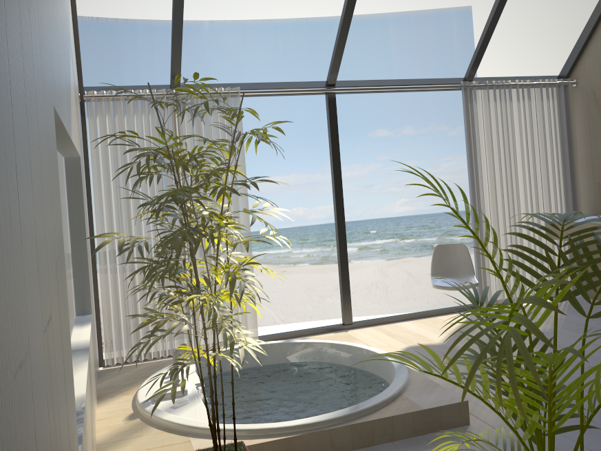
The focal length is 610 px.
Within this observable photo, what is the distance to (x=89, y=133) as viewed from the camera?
453 centimetres

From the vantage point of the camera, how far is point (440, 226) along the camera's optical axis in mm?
16013

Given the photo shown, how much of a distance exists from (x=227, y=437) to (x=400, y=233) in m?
13.4

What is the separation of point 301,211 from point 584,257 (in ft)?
46.5

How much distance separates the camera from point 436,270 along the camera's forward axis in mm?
5293

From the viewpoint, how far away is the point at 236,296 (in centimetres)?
228

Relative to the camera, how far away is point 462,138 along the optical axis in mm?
15822

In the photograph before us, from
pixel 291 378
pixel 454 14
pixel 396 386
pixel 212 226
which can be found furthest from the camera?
pixel 454 14

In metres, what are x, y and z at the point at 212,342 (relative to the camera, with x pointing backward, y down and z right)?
(-4.93, 0.93, -0.70)

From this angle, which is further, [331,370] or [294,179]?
[294,179]

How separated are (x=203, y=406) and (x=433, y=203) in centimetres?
1330

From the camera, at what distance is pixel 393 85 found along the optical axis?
5.38 m

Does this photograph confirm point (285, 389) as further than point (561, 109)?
No

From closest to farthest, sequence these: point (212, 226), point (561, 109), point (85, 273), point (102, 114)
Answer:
1. point (212, 226)
2. point (85, 273)
3. point (102, 114)
4. point (561, 109)

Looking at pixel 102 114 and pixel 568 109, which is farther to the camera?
pixel 568 109

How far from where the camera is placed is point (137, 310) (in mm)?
4663

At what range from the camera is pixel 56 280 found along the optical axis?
1.33 m

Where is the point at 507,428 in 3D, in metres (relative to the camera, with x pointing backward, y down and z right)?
(-3.14, 1.01, 1.03)

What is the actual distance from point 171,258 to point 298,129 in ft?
44.5

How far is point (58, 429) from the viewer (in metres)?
1.14

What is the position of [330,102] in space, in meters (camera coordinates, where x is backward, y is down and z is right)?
(-5.23, -1.06, 0.26)

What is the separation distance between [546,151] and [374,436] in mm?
3780

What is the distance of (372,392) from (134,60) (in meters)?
12.6
